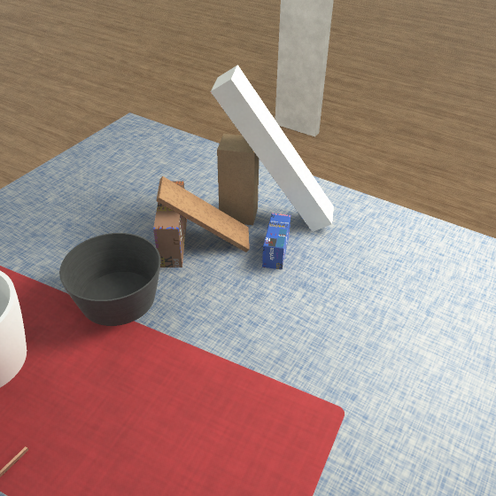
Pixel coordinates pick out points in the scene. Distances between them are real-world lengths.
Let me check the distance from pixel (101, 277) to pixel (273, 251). 0.226 meters
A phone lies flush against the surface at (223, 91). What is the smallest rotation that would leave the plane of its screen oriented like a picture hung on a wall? 0 degrees
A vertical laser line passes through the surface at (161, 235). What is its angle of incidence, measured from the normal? 90 degrees
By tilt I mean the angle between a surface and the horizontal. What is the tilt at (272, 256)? 90 degrees
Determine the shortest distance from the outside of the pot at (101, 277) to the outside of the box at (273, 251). 0.134 meters
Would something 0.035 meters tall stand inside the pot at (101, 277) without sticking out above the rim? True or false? true
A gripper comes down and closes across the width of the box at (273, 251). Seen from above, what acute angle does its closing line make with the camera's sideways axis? 10 degrees
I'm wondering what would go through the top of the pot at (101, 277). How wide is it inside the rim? 0.114 meters
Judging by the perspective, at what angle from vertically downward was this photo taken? 48 degrees
